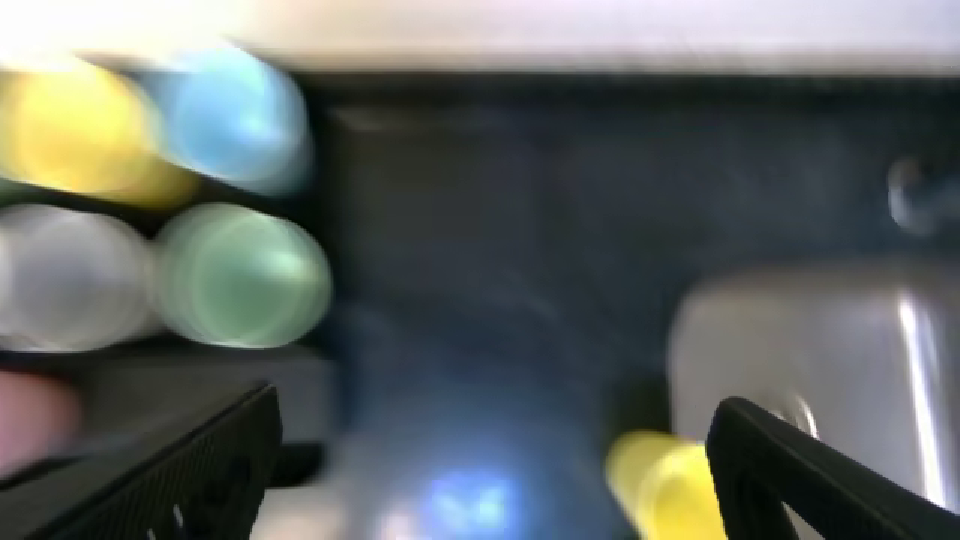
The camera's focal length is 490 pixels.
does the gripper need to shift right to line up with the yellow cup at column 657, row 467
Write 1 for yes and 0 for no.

1

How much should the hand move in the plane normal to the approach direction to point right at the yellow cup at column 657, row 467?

4.1in right; 6.4in down

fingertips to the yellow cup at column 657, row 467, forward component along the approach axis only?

about 5.7in

